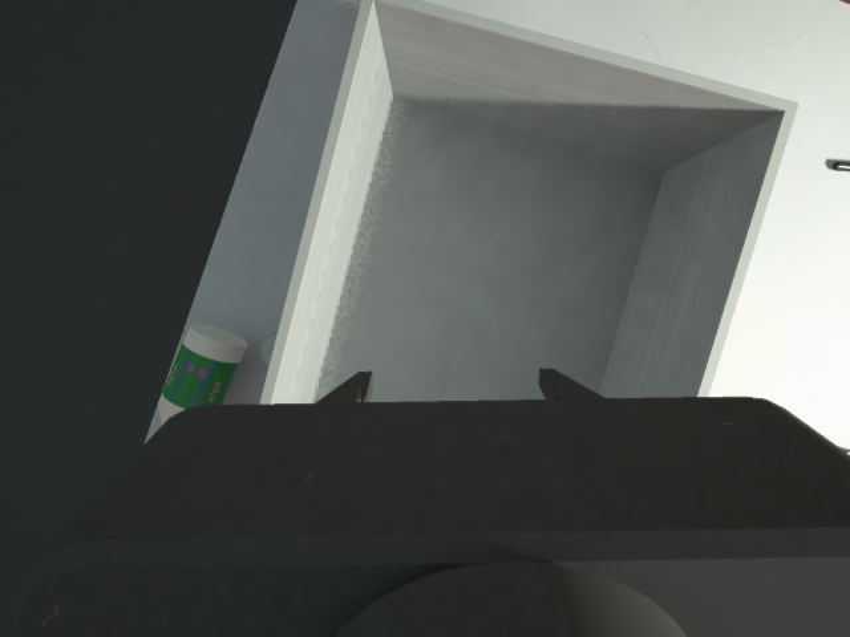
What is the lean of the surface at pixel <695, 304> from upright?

0°

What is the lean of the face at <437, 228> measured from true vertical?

90°

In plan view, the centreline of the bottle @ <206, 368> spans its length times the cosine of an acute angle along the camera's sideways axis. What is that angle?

66°

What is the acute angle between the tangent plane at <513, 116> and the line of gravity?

0°

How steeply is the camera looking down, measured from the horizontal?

87°

